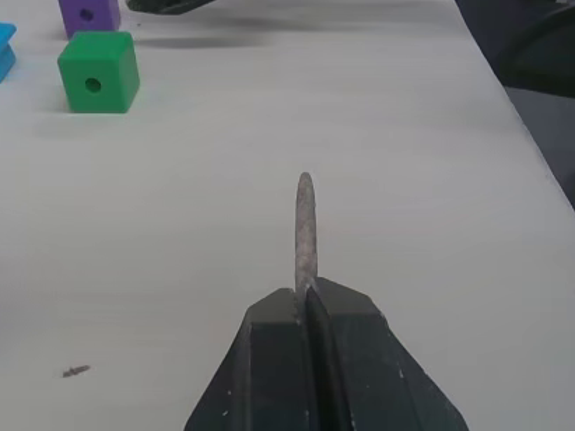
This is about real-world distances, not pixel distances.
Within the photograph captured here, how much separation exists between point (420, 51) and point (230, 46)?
0.11 meters

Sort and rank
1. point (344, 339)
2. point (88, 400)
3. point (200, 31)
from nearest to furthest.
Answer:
point (344, 339)
point (88, 400)
point (200, 31)

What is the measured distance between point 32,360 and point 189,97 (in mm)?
162

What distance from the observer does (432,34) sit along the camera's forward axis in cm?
34.2

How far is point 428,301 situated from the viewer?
0.18m

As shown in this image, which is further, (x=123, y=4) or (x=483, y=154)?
(x=123, y=4)

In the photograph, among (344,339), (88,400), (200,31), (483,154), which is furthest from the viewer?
(200,31)

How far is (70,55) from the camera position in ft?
0.82

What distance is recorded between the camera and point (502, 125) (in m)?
0.26

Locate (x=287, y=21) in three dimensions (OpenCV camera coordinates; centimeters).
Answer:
(-0.1, -12.1, 35.3)

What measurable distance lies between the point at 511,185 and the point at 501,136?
3.8cm

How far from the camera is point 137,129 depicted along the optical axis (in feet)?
0.84

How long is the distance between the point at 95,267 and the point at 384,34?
0.775 feet

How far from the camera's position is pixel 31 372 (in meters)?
0.15

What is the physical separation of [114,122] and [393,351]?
22.0cm

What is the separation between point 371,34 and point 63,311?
0.25m

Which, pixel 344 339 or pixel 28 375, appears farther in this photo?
pixel 28 375

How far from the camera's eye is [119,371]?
15.3 centimetres

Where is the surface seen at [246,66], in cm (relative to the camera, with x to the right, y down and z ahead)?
(-2.3, -8.1, 30.4)

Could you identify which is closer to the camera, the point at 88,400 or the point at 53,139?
the point at 88,400

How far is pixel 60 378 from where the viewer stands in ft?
0.49

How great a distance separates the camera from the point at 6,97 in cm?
27.9

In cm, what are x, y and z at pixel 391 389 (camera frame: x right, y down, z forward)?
(1.3, 2.1, 6.7)
